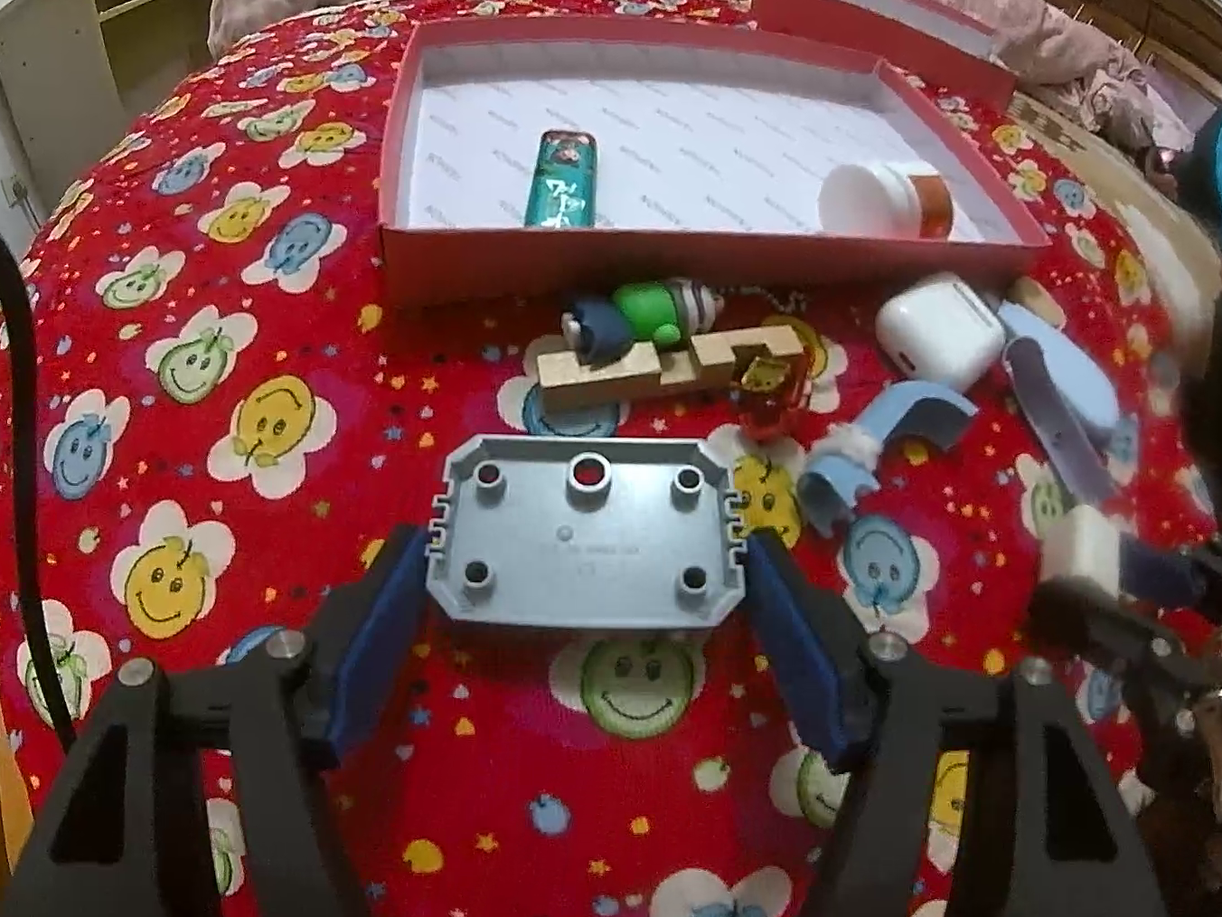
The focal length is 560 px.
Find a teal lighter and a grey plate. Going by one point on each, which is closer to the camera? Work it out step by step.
Teal lighter: pixel (561, 190), depth ≈ 18.5 cm
Grey plate: pixel (531, 541), depth ≈ 11.9 cm
Comparison: 11.9 < 18.5
Answer: grey plate
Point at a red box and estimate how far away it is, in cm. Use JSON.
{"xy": [476, 68], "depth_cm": 24.9}
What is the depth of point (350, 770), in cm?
9.4
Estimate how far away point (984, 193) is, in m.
0.220
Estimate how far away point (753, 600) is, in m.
0.106
